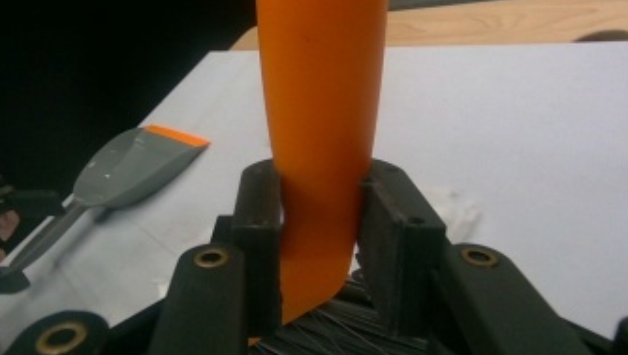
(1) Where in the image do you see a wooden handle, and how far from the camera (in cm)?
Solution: Not found.
(2) which is nearer, point column 576, row 61 or the handle at column 318, row 115
Solution: handle at column 318, row 115
